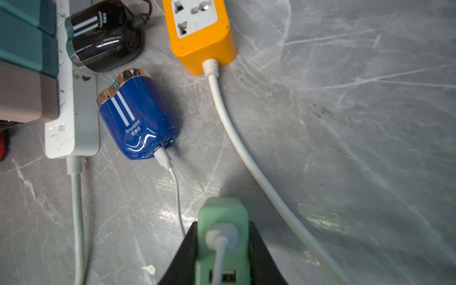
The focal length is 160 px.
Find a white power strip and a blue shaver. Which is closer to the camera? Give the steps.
White power strip: pixel (72, 133), depth ≈ 15.4 cm
Blue shaver: pixel (135, 111), depth ≈ 13.0 cm
Compare the depths: 13.0 < 15.4
Answer: blue shaver
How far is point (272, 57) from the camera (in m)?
0.138
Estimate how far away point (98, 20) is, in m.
0.148
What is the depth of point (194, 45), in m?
0.122
